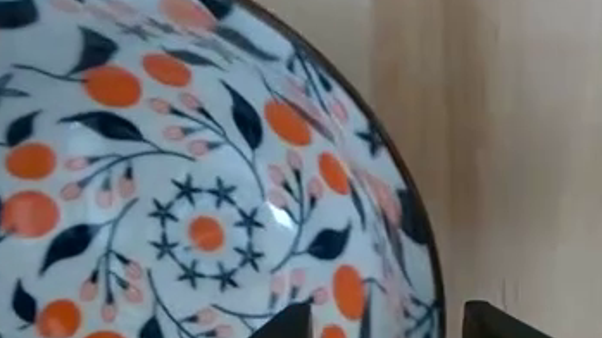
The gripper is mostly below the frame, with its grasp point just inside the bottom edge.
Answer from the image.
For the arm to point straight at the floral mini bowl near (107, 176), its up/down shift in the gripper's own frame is 2 cm up.
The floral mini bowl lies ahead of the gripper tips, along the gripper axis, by 4 cm.
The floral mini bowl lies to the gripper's left.
